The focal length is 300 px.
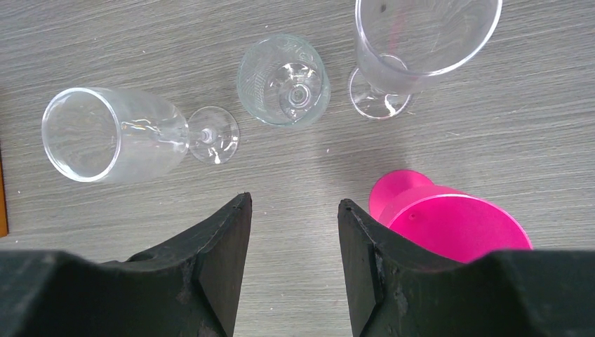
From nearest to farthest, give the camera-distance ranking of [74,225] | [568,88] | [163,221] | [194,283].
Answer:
[194,283], [568,88], [163,221], [74,225]

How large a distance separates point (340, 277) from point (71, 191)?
37.1 centimetres

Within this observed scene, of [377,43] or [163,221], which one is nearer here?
[377,43]

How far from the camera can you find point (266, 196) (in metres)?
0.35

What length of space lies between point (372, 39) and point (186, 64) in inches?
8.41

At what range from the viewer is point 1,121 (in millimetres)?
411

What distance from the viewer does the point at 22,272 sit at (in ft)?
0.11

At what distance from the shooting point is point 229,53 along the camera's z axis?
0.34 m

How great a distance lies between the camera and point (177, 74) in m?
0.36

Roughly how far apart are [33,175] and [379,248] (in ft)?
1.66

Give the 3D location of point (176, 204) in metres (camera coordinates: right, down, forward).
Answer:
(-0.153, 0.044, 0.377)

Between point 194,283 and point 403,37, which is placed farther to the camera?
point 403,37

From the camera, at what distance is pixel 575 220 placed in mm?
302

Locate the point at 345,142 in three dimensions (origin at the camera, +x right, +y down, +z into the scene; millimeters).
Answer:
(51, -30, 333)

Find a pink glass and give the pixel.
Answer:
(456,225)

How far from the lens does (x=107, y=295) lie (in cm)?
4.3

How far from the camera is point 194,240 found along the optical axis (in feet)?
0.29

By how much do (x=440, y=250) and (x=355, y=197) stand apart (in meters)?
0.12
